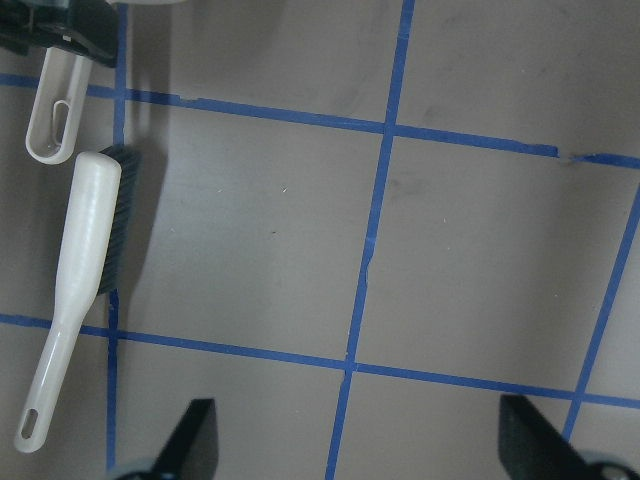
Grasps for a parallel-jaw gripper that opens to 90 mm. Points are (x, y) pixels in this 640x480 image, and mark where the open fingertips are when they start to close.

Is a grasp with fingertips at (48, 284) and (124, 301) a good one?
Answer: Yes

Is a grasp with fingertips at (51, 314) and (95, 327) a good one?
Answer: Yes

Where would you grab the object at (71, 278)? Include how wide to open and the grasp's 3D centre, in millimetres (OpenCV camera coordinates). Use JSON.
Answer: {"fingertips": [[53, 280], [119, 299]], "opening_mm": 63, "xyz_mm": [-220, 47, 434]}

